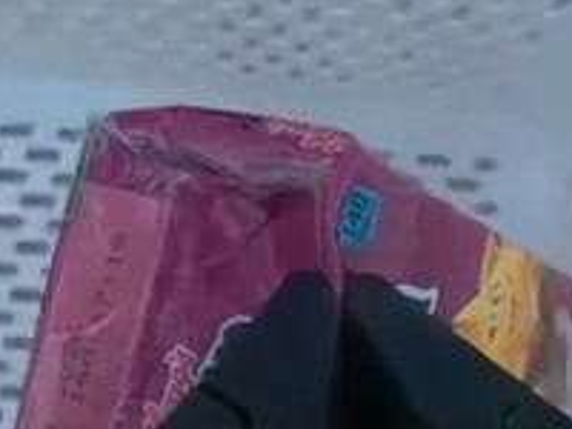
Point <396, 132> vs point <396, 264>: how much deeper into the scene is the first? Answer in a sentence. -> Along the optical axis, point <396, 132> is offset behind point <396, 264> by 9.9 centimetres.
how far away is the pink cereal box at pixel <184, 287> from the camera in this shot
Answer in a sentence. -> The image puts the pink cereal box at pixel <184, 287> at a depth of 11.6 centimetres.
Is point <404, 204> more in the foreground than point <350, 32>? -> Yes.
